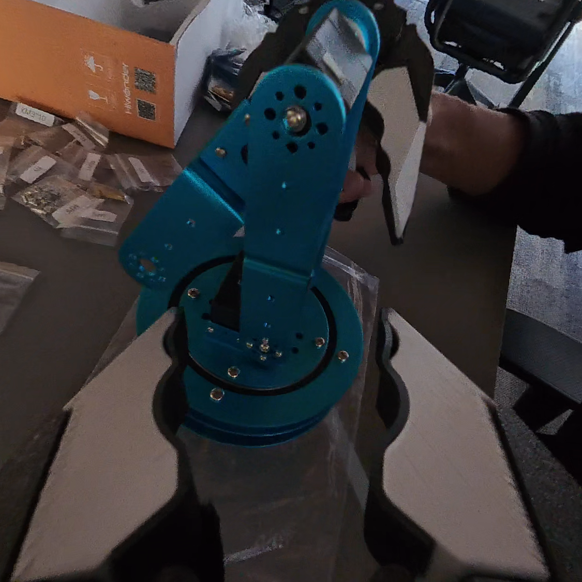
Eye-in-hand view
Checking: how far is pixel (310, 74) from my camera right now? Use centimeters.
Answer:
That's 10.7cm.
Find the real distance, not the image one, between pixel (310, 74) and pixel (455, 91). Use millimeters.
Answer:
~2491mm
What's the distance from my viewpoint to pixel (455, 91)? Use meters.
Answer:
About 2.271m from the camera.
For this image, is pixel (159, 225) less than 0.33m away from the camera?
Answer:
Yep
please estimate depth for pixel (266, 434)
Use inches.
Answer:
Roughly 7.6in.
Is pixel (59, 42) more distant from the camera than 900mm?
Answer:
Nope
